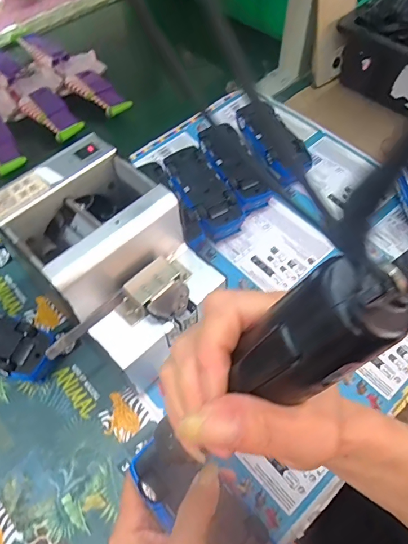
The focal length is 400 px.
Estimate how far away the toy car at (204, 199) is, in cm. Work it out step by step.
Edge pixels: (176, 151), (234, 234)
True size ≈ 12.2 cm
Size in the image = sqrt((234 - 176)^2 + (234 - 151)^2) = 101 px
Distance from the camera = focal length * true size / size in the image = 400 * 12.2 / 101 = 48.3 cm
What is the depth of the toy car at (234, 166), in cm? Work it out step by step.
Edge pixels: (210, 126), (258, 209)
True size ≈ 12.2 cm
Size in the image = sqrt((258 - 210)^2 + (209 - 126)^2) = 96 px
Distance from the camera = focal length * true size / size in the image = 400 * 12.2 / 96 = 50.8 cm
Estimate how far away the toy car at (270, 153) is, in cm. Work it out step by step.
Edge pixels: (247, 104), (306, 171)
True size ≈ 11.7 cm
Size in the image = sqrt((306 - 247)^2 + (171 - 104)^2) = 89 px
Distance from the camera = focal length * true size / size in the image = 400 * 11.7 / 89 = 52.6 cm
